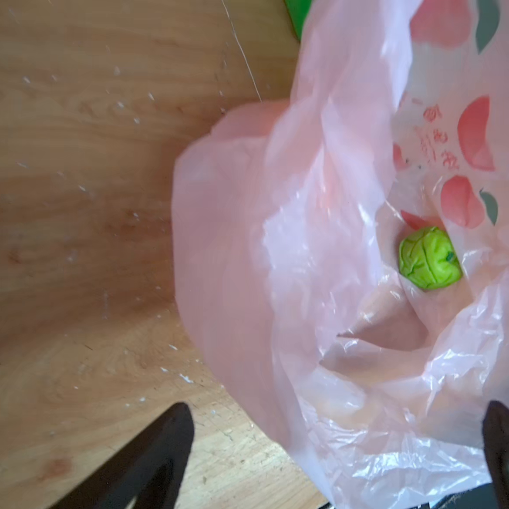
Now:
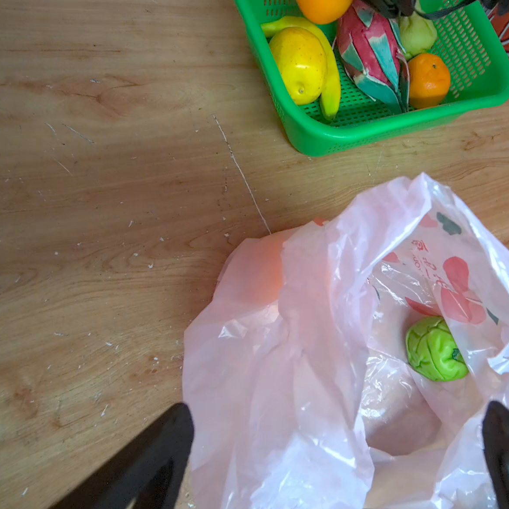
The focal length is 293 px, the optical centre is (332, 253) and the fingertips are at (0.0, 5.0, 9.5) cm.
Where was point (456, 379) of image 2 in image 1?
[448, 283]
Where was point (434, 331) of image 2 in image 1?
[430, 233]
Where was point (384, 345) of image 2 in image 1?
[377, 248]
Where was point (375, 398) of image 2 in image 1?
[365, 300]
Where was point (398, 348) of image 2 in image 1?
[390, 257]
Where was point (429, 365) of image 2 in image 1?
[422, 268]
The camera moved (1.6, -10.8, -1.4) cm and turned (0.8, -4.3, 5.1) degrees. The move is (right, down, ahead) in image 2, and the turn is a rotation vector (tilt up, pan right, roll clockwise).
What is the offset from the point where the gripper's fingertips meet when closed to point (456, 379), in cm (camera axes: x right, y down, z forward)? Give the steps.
In image 1: (448, 283)
Lens distortion: small
With the camera's turn undone = (448, 283) rotated by (-0.8, 4.3, -5.1) degrees = (477, 276)
Parallax in y = 276 − 379 = -103 px
Pixels from centre = 276 − 253 = 23 px
Depth = (focal length × move down − pixels from centre × move ahead) ÷ parallax = (293 × (-10.8) − 23 × (-1.4)) ÷ (-103) = (-3164.4 − (-32.2)) ÷ (-103) = -3132.2 ÷ (-103) = 30.4 cm
Right of the camera ≈ 12.9 cm
Down from the camera ≈ 12.3 cm
From the fingertips = (right, down, depth) − fingertips = (12.9, 12.3, 30.4) − (0.0, 5.0, 9.5) = (12.9, 7.3, 20.9) cm
Between the fingers? no
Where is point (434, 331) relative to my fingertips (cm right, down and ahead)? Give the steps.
In image 1: (430, 233)
Lens distortion: small
With the camera's turn undone = (430, 233) rotated by (-0.8, 4.3, -5.1) degrees = (453, 227)
Parallax in y = 227 − 331 = -104 px
Pixels from centre = 227 − 253 = -26 px
Depth = (focal length × move down − pixels from centre × move ahead) ÷ parallax = (293 × (-10.8) − (-26) × (-1.4)) ÷ (-104) = (-3164.4 − 36.4) ÷ (-104) = -3200.8 ÷ (-104) = 30.8 cm
Right of the camera ≈ 10.7 cm
Down from the camera ≈ 7.7 cm
From the fingertips = (right, down, depth) − fingertips = (10.7, 7.7, 30.8) − (0.0, 5.0, 9.5) = (10.7, 2.7, 21.3) cm
Between the fingers? no
